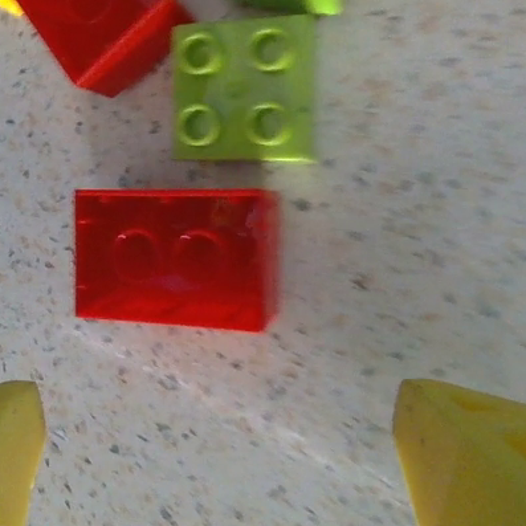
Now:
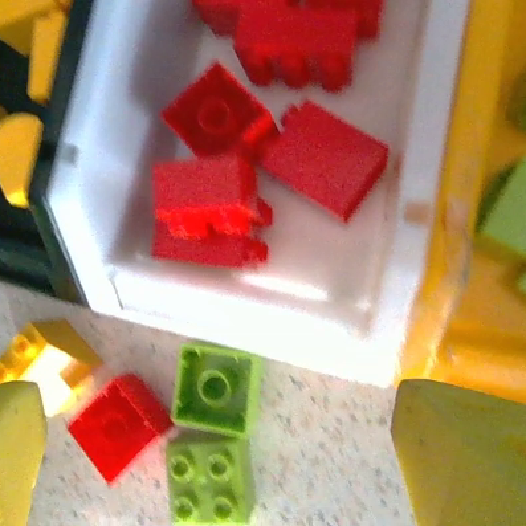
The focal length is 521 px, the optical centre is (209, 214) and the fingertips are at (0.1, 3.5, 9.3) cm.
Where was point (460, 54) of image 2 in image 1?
out of view
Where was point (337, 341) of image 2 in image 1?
out of view
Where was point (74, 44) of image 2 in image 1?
out of view
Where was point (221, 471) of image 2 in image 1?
[272, 59]
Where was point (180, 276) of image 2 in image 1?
out of view
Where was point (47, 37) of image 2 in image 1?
out of view
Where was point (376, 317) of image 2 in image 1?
out of view
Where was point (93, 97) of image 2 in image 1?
out of view
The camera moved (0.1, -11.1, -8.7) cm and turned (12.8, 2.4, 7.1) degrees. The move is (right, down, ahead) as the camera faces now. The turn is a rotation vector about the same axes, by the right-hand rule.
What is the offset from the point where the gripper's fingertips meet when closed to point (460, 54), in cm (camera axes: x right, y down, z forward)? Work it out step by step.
In image 1: out of view, so can't triangulate
Depth by eye: about 14.6 cm
Right of the camera = (x - centre x) * depth / focal length = (460 - 209) * 14.6 / 521 = 7.0 cm
Down from the camera = (y - centre y) * depth / focal length = (54 - 214) * 14.6 / 521 = -4.5 cm
From the fingertips = (right, down, depth) - fingertips = (7.0, -4.5, 14.6) - (0.1, 3.5, 9.3) = (6.9, -8.0, 5.3) cm
Between the fingers? no
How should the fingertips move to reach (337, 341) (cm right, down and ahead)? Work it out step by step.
In image 1: out of view, so can't triangulate
Depth by eye: about 18.0 cm
Right of the camera = (x - centre x) * depth / focal length = (337 - 209) * 18.0 / 521 = 4.4 cm
Down from the camera = (y - centre y) * depth / focal length = (341 - 214) * 18.0 / 521 = 4.4 cm
From the fingertips = (right, down, depth) - fingertips = (4.4, 4.4, 18.0) - (0.1, 3.5, 9.3) = (4.3, 0.9, 8.7) cm
Between the fingers? no
